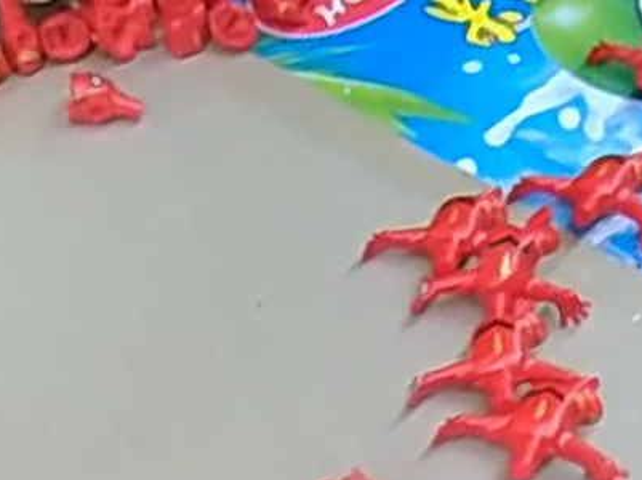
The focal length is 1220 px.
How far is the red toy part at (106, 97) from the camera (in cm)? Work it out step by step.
Edge pixels: (65, 104), (143, 104)
Real size: about 2.6 cm
Size in the image = 143 - 65 = 78 px
Depth = focal length * real size / size in the image = 1220 * 2.6 / 78 = 40.7 cm
